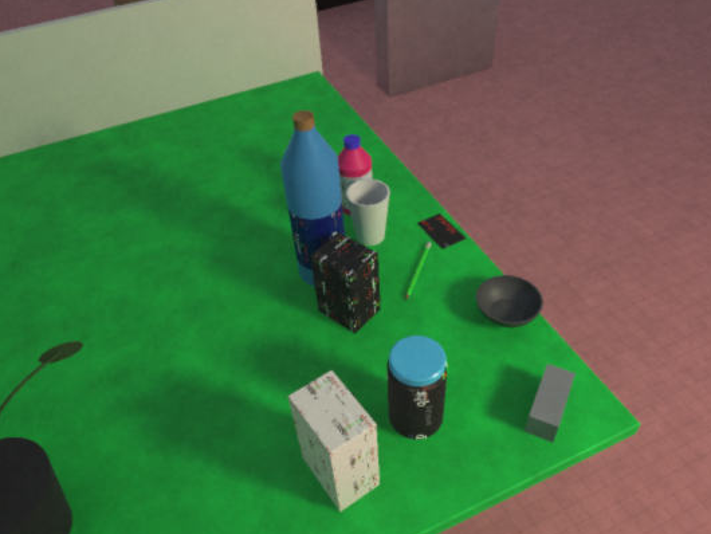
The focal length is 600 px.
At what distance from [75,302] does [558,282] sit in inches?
55.64

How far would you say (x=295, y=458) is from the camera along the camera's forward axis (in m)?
0.827

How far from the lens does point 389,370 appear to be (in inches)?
30.27

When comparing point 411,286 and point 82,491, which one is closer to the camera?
point 82,491

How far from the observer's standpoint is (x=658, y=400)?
5.212ft

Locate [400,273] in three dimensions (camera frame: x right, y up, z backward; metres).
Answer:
(0.080, -0.011, -1.066)

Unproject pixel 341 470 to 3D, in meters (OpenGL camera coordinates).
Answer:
(-0.016, -0.237, -0.702)

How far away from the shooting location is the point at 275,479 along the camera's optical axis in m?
0.806

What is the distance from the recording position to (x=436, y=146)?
246.7 centimetres

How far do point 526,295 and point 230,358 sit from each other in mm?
491

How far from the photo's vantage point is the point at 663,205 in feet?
6.996

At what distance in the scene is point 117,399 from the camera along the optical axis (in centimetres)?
91.2

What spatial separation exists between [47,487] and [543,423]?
61.7cm

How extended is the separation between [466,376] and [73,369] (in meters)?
0.617

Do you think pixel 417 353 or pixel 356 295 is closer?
pixel 417 353

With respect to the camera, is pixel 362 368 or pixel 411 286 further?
pixel 411 286

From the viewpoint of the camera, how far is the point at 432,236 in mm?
1127
